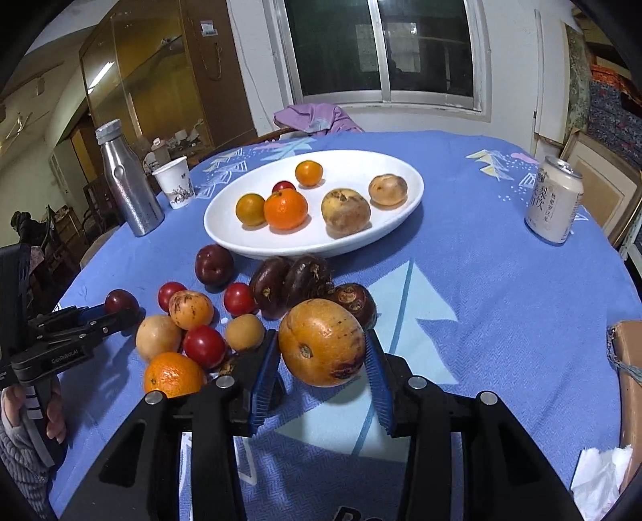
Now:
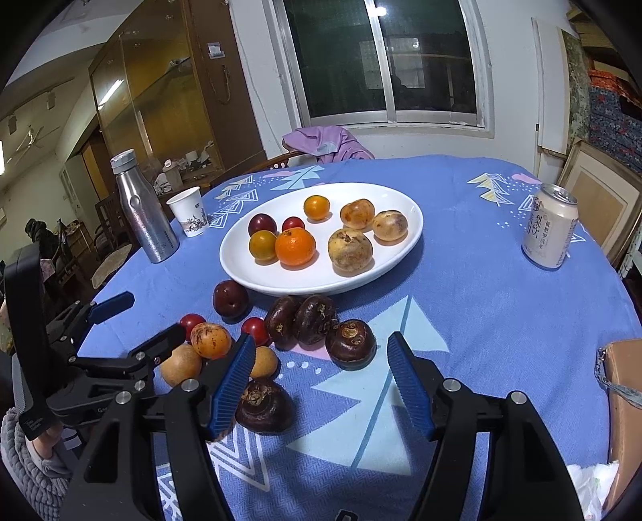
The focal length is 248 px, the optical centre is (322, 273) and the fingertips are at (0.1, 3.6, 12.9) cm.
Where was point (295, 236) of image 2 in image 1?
[285, 197]
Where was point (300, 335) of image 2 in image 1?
[290, 300]
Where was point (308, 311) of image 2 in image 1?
[300, 272]
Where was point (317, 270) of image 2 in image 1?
[310, 233]
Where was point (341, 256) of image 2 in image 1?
[336, 216]
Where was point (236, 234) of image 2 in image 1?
[223, 200]
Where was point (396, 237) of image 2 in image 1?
[395, 201]
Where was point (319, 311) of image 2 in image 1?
[312, 271]
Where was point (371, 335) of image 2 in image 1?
[371, 301]
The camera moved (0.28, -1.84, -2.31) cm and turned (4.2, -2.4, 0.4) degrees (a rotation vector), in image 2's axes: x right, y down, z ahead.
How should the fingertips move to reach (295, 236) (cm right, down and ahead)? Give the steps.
Match in image 1: (285, 197)
Lens distortion: too large to triangulate
Depth by eye ≈ 26.4 cm
Right of the camera = (x − centre x) × depth / focal length = (295 − 322) × 26.4 / 248 = -2.9 cm
Down from the camera = (y − centre y) × depth / focal length = (236 − 273) × 26.4 / 248 = -3.9 cm
Offset = (right, down, depth) − fingertips = (-2.9, -3.9, 26.4) − (0.1, 3.6, 12.9) = (-3.0, -7.5, 13.5) cm
Is that point where the fingertips would close? no
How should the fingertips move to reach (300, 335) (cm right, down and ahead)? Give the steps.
Match in image 1: (290, 300)
Lens distortion: too large to triangulate
Depth by eye ≈ 19.1 cm
Right of the camera ≈ -1.8 cm
Down from the camera ≈ 4.9 cm
Offset = (right, down, depth) − fingertips = (-1.8, 4.9, 19.1) − (0.1, 3.6, 12.9) = (-1.9, 1.3, 6.2) cm
Is that point where the fingertips would close? no
